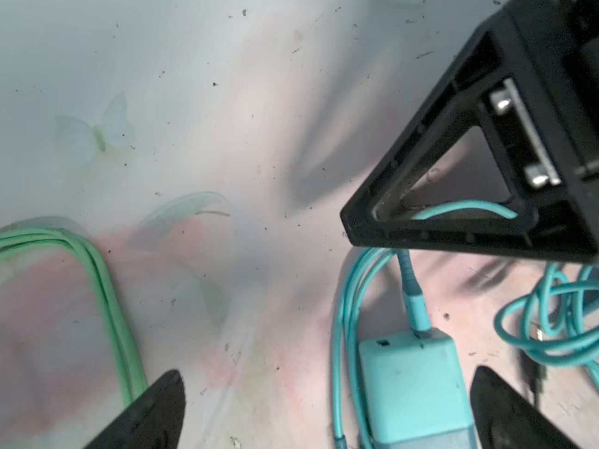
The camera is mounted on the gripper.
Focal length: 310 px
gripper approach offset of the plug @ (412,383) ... 28 mm
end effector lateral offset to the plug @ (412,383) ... Right 40 mm
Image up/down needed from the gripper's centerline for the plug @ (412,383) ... Down
